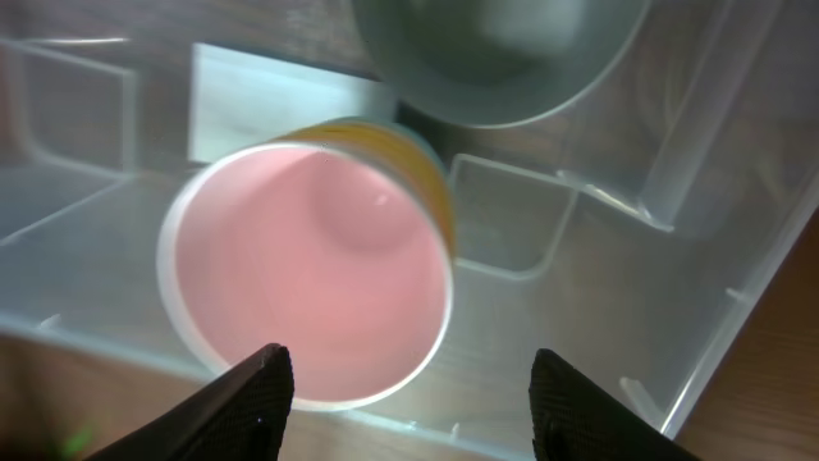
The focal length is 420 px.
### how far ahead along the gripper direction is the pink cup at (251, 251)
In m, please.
0.05 metres forward.

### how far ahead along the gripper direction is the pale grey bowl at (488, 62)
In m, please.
0.16 metres forward.

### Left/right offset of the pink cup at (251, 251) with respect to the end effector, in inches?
2 inches to the left.

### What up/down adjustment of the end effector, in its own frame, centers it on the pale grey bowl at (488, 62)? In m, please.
It's 0.06 metres up.

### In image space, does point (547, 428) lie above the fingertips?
No.

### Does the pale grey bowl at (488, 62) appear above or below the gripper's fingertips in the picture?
The pale grey bowl at (488, 62) appears above the gripper's fingertips in the picture.

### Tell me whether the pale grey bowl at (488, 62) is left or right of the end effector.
Going by the photo, right.

